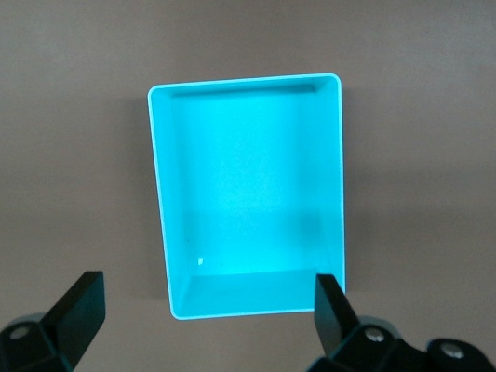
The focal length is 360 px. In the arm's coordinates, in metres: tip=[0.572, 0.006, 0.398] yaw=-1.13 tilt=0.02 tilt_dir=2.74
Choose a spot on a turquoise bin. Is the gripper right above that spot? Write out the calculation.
Turquoise bin: at (248, 149)
Where the gripper would land: (230, 156)
Offset right in the picture ≈ 0.027 m
Offset up in the picture ≈ 0.010 m
Picture right, in the arm's axes = (cos(yaw), sin(yaw)) = (cos(-1.13), sin(-1.13)) = (0.427, -0.904)
Picture up, in the arm's axes = (-sin(yaw), cos(yaw)) = (0.904, 0.427)
Move = offset right * picture right + offset up * picture up = 0.027 * (0.427, -0.904) + 0.010 * (0.904, 0.427) = (0.021, -0.020) m
Target = tip + move = (0.572, 0.006) + (0.021, -0.020) = (0.593, -0.014) m
Distance to move = sqrt(0.021^2 + (-0.020)^2) = 0.029 m
Lined up (within 0.02 m)? 0.029 >= 0.02, so no
